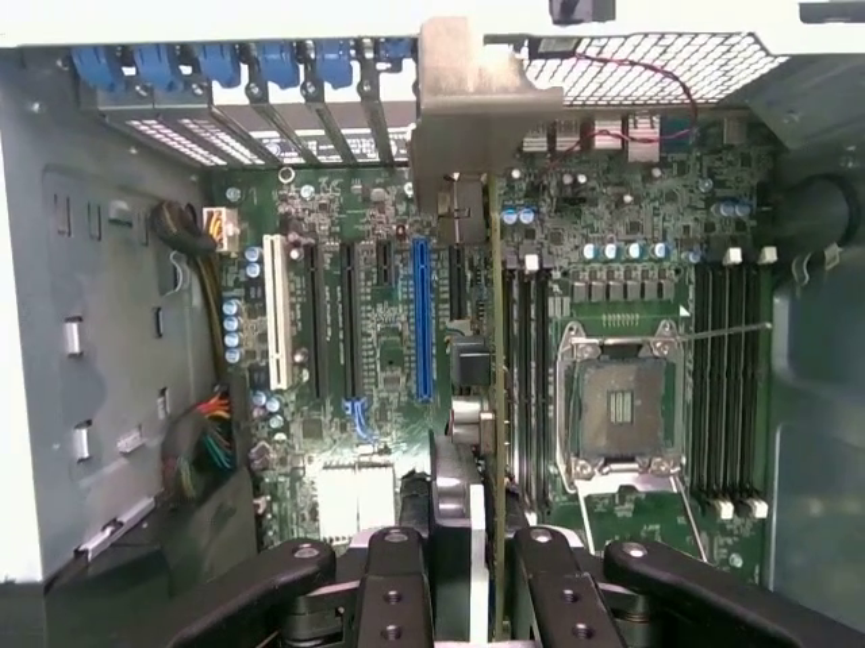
* **the processor socket est. width:** 3.0 inches
* **depth reading for the processor socket:** 12.3 inches
